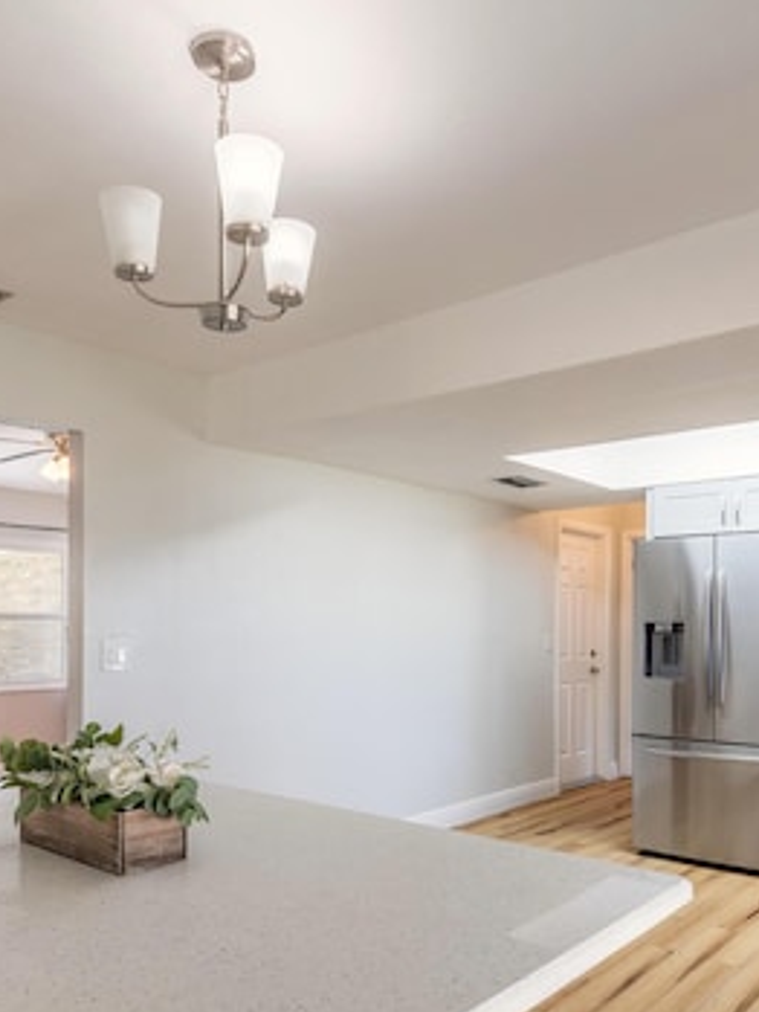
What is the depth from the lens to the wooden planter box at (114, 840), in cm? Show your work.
Edge pixels: (19, 833), (188, 847)
True size parallel to the image plane ≈ 26.3 cm
Size in the image = √((188 − 19)² + (847 − 833)²) = 170 px
Focal length ≈ 850 px
Depth = focal length × true size / size in the image = 850 × 26.3 / 170 = 131.5 cm
